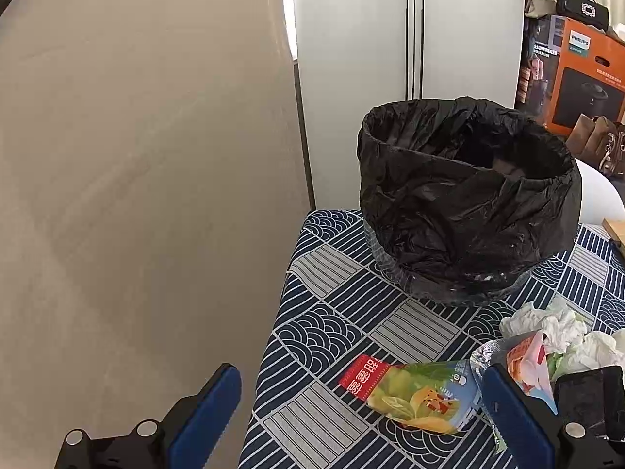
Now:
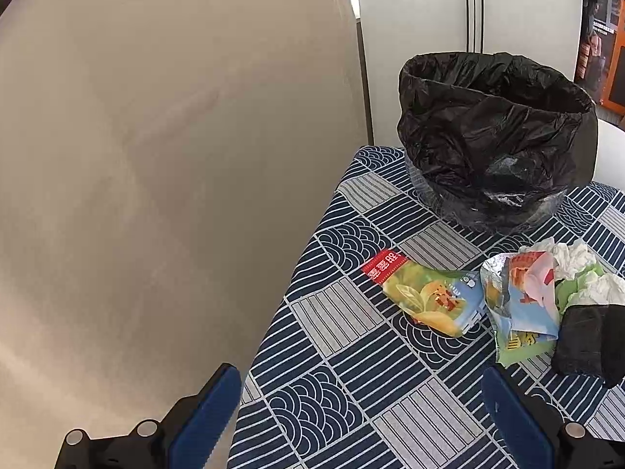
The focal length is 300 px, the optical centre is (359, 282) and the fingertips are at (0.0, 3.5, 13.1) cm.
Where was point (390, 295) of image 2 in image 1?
[375, 408]
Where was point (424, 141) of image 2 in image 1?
[397, 222]
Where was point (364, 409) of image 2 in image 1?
out of view
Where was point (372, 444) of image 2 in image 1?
out of view
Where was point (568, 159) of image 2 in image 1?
[556, 225]
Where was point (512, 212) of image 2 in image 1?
[494, 289]
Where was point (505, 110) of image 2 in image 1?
[497, 185]
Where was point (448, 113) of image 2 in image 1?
[428, 191]
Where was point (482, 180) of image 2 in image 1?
[464, 262]
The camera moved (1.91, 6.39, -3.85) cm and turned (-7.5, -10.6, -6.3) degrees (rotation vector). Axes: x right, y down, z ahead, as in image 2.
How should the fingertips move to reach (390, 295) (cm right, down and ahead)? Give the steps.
In image 1: (375, 408)
Lens distortion: too large to triangulate
Estimated depth ≈ 27.6 cm
Right of the camera = (x - centre x) × depth / focal length = (390 - 359) × 27.6 / 300 = 2.9 cm
Down from the camera = (y - centre y) × depth / focal length = (295 - 282) × 27.6 / 300 = 1.2 cm
From the fingertips = (right, down, depth) - fingertips = (2.9, 1.2, 27.6) - (0.0, 3.5, 13.1) = (2.9, -2.3, 14.5) cm
If I closed now, would that point be between the fingertips? no
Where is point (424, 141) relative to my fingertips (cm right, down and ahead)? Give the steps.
In image 1: (397, 222)
Lens distortion: too large to triangulate
Estimated depth ≈ 26.7 cm
Right of the camera ≈ 6.4 cm
Down from the camera ≈ -13.9 cm
From the fingertips = (right, down, depth) - fingertips = (6.4, -13.9, 26.7) - (0.0, 3.5, 13.1) = (6.4, -17.4, 13.6) cm
If I closed now, would that point be between the fingertips? no
